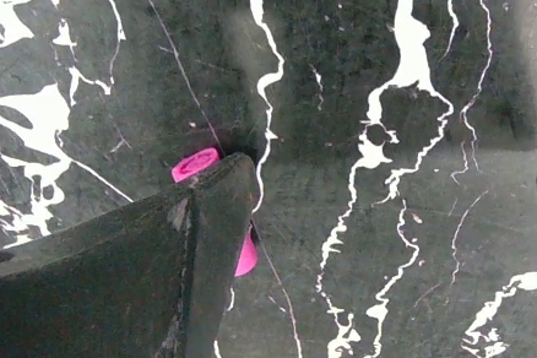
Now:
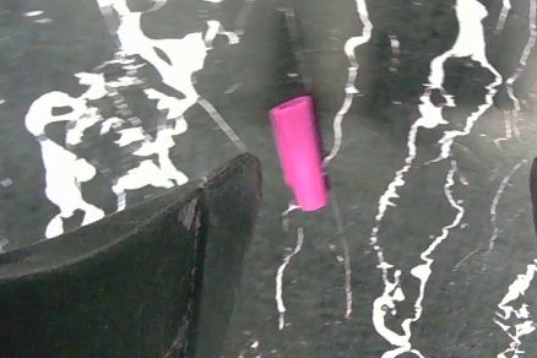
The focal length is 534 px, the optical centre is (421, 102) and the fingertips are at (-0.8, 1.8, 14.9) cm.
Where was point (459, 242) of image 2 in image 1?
[417, 279]
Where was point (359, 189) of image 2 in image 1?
[295, 239]
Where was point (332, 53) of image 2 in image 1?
[240, 95]
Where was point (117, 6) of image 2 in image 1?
out of view
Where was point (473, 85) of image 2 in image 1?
[421, 117]
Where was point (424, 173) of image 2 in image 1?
[371, 216]
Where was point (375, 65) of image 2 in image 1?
[296, 105]
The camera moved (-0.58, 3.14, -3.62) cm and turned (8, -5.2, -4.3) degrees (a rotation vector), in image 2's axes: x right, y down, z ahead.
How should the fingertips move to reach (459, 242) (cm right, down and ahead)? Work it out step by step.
Match in image 1: (417, 279)
Lens distortion: small
Without the rotation = (417, 279) rotated by (-8, 5.2, 4.3) degrees = (450, 368)
Disparity in y = 368 - 242 = 126 px
Pixels from centre = 368 - 102 = 266 px
Depth = (focal length × move down - pixels from centre × move ahead) / disparity = (534 × 3.14 - 266 × (-3.62)) / 126 = (1676.76 - (-962.92)) / 126 = 2639.68 / 126 = 20.9 cm
Right of the camera = (x - centre x) × depth / focal length = (459 - 421) × 20.9 / 534 = 1.5 cm
Down from the camera = (y - centre y) × depth / focal length = (242 - 102) × 20.9 / 534 = 5.5 cm
Offset = (right, down, depth) - fingertips = (1.5, 5.5, 20.9) - (-0.8, 1.8, 14.9) = (2.3, 3.7, 6.0) cm
Between the fingers? no
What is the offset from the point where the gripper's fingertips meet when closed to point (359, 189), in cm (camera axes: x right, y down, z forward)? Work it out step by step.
Match in image 1: (295, 239)
Lens distortion: small
Without the rotation = (295, 239) rotated by (-8, 5.2, 4.3) degrees = (328, 310)
Disparity in y = 310 - 189 = 121 px
Pixels from centre = 310 - 102 = 208 px
Depth = (focal length × move down - pixels from centre × move ahead) / disparity = (534 × 3.14 - 208 × (-3.62)) / 121 = (1676.76 - (-752.96)) / 121 = 2429.72 / 121 = 20.1 cm
Right of the camera = (x - centre x) × depth / focal length = (359 - 421) × 20.1 / 534 = -2.3 cm
Down from the camera = (y - centre y) × depth / focal length = (189 - 102) × 20.1 / 534 = 3.3 cm
Offset = (right, down, depth) - fingertips = (-2.3, 3.3, 20.1) - (-0.8, 1.8, 14.9) = (-1.5, 1.5, 5.2) cm
Between the fingers? no
